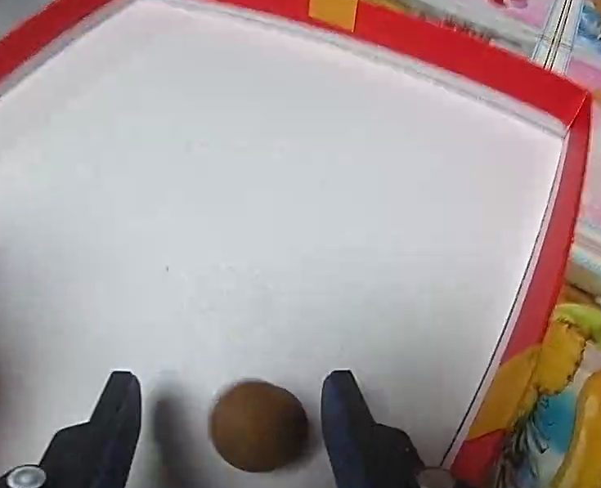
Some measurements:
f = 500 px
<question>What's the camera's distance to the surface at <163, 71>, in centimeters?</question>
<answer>About 22.4 centimeters.</answer>
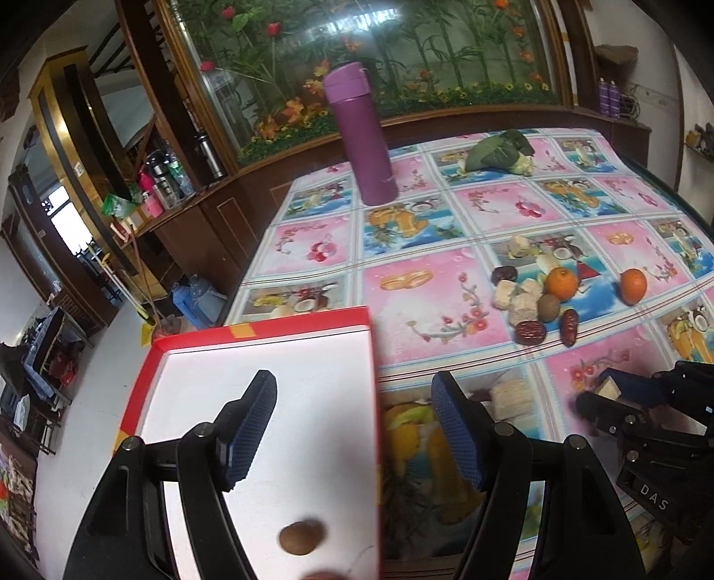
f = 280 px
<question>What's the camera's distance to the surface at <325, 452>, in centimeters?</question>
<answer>About 17.2 centimeters.</answer>
